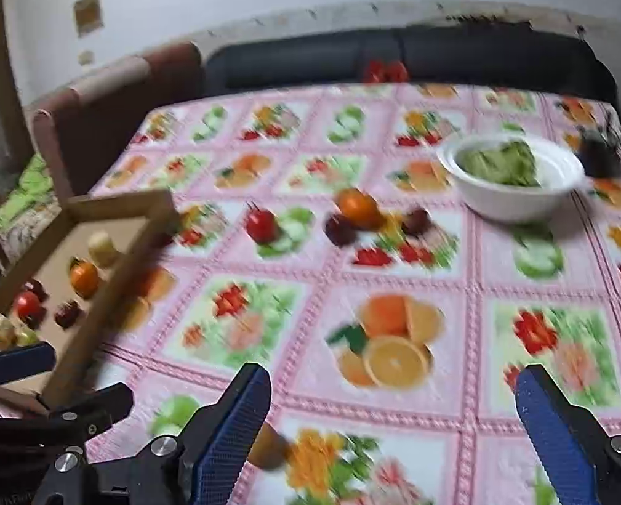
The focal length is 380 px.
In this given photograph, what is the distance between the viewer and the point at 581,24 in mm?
1124

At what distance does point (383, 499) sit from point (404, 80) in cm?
137.8

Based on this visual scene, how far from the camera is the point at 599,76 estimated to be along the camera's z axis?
107.1 cm

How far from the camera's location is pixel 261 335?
0.284 m

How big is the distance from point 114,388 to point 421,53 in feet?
4.963

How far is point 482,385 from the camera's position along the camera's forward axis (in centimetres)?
21.1

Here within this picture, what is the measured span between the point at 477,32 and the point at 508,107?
1.076m

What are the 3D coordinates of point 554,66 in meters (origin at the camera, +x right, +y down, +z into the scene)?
(0.913, -0.759, 1.133)

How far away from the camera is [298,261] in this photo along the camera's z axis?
348mm

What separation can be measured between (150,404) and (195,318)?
0.088 metres

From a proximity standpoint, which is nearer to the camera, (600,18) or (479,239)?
(479,239)

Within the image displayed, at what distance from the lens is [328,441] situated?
0.670 ft

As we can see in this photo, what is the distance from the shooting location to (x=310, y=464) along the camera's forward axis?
194mm

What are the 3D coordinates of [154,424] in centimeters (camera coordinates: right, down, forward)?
(-11.6, 11.6, 23.2)

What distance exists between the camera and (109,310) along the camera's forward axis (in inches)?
12.64

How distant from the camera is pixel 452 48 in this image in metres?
1.266

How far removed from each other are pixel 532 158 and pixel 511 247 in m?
0.103

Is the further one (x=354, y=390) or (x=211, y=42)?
(x=211, y=42)

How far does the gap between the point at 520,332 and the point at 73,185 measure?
1570mm

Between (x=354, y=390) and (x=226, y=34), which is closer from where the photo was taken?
(x=354, y=390)

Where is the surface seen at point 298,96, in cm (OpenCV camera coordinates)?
(-3.0, -26.2, 60.7)

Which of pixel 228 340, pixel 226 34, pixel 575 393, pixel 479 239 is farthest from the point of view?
pixel 226 34

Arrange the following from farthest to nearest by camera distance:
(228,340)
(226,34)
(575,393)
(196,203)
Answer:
1. (226,34)
2. (196,203)
3. (228,340)
4. (575,393)
